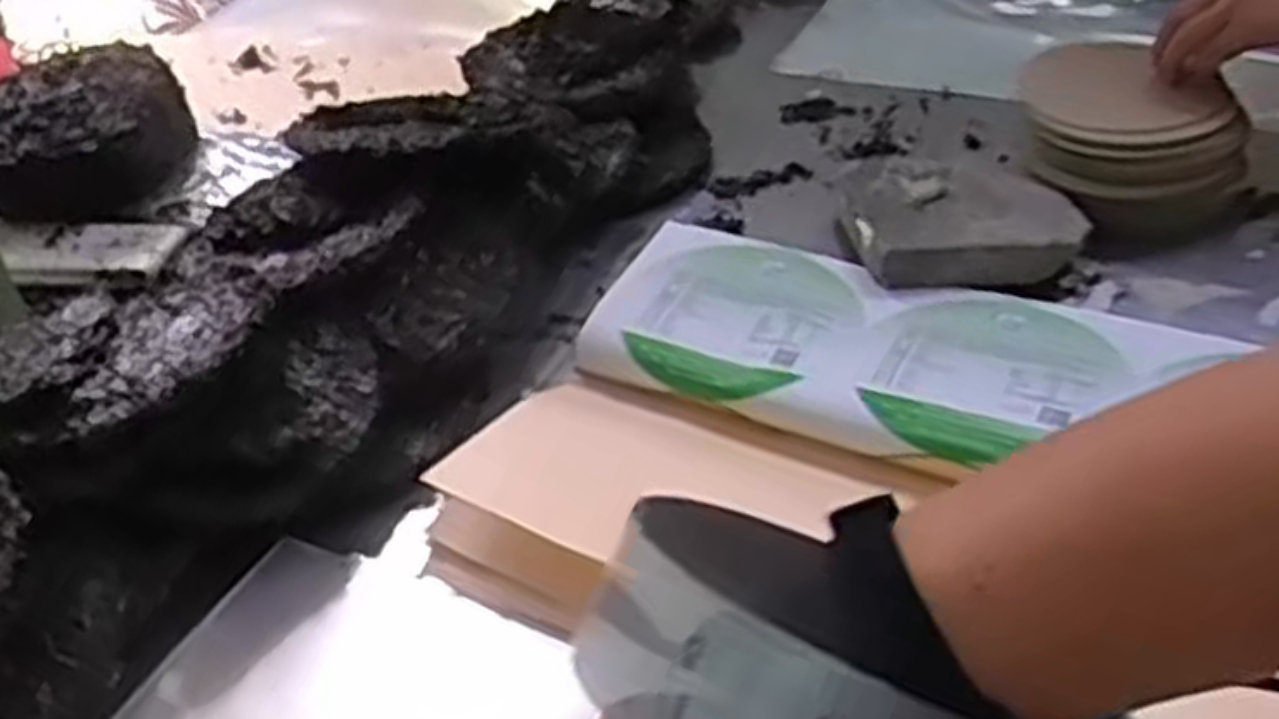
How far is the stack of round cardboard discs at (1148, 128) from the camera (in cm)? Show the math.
Endpoints: (1025, 135), (1251, 135)
Actual size ≈ 16.3 cm
Size in pixels = 1251 - 1025 = 226 px
Focal length ≈ 1290 px
Distance = focal length * actual size / size in pixels = 1290 * 16.3 / 226 = 93.0 cm
